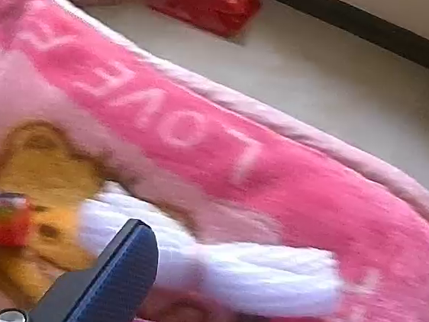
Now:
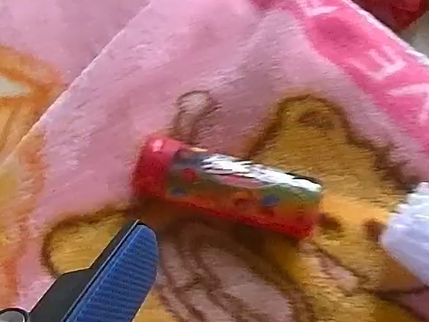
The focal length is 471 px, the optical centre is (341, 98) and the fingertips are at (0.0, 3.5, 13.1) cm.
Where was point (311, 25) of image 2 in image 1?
[43, 58]
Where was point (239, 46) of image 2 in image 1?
out of view
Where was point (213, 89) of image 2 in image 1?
out of view
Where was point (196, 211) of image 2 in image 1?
out of view
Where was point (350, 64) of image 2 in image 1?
[75, 86]
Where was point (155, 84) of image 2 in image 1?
out of view
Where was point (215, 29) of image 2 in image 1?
out of view
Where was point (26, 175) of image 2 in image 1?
out of view
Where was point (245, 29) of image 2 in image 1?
out of view
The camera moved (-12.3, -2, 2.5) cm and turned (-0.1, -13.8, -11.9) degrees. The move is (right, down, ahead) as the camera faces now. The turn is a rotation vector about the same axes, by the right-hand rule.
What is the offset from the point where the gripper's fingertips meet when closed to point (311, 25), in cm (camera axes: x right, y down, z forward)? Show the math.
In image 1: (43, 58)
Lens distortion: too large to triangulate
Depth ≈ 34.3 cm
Right of the camera = (x − centre x) × depth / focal length = (311 − 341) × 34.3 / 471 = -2.2 cm
Down from the camera = (y − centre y) × depth / focal length = (25 − 98) × 34.3 / 471 = -5.3 cm
Offset = (right, down, depth) − fingertips = (-2.2, -5.3, 34.3) − (0.0, 3.5, 13.1) = (-2.2, -8.8, 21.2) cm
Between the fingers? no
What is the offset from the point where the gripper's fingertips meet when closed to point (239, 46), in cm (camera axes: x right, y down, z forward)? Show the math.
In image 1: out of view, so can't triangulate
Depth ≈ 31.2 cm
Right of the camera ≈ -6.9 cm
Down from the camera ≈ -3.5 cm
Offset = (right, down, depth) − fingertips = (-6.9, -3.5, 31.2) − (0.0, 3.5, 13.1) = (-6.9, -7.0, 18.1) cm
Between the fingers? no
